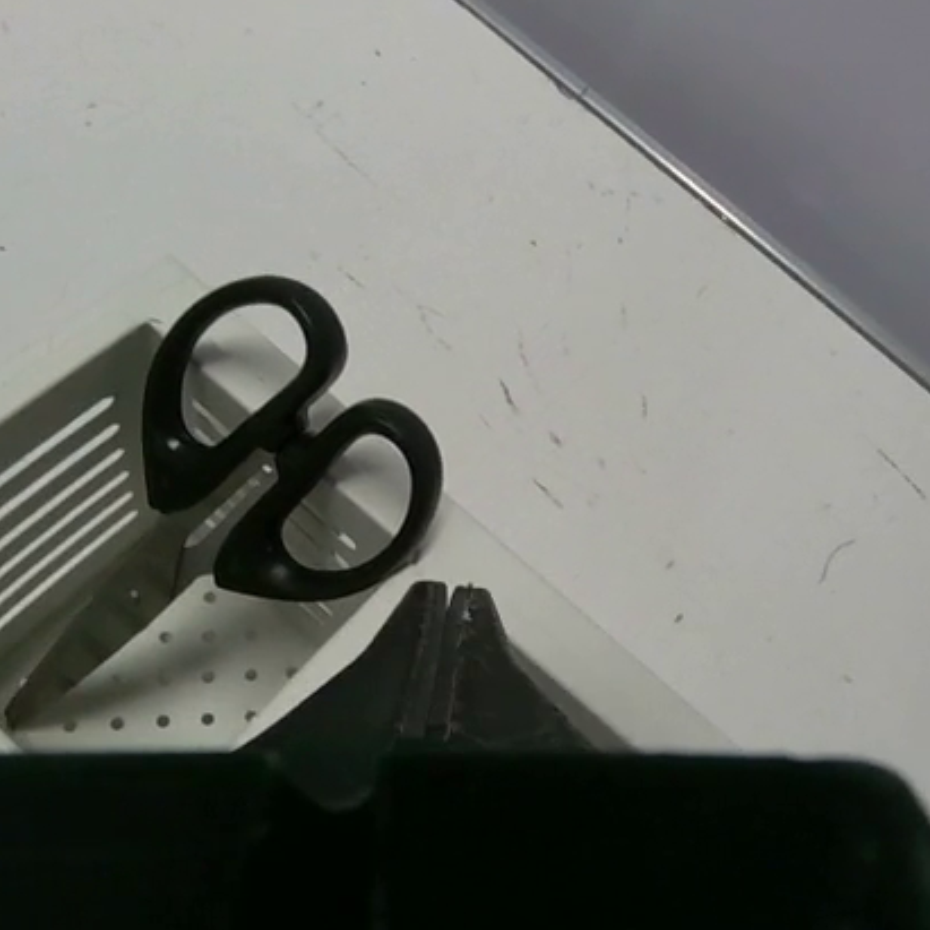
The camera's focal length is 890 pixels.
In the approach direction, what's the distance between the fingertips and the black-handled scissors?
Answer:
Projected onto the approach axis, the distance from the fingertips to the black-handled scissors comes to 3.7 cm.
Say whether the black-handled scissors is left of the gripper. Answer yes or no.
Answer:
yes
